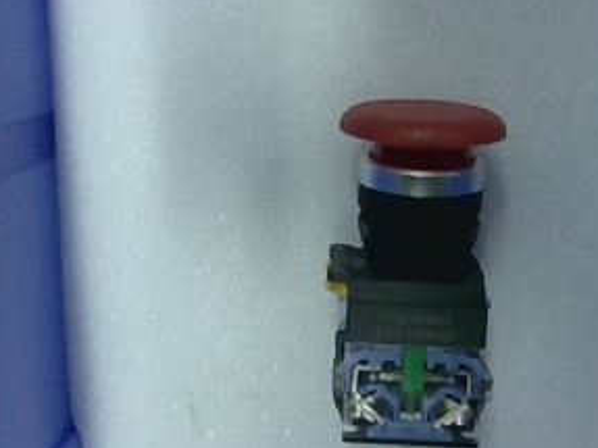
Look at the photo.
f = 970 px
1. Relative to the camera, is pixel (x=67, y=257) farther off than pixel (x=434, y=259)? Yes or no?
yes
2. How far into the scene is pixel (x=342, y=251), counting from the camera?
238 mm
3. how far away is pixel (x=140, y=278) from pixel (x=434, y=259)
79 mm
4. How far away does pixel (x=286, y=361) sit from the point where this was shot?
256 mm
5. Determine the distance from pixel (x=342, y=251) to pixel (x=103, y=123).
68 mm
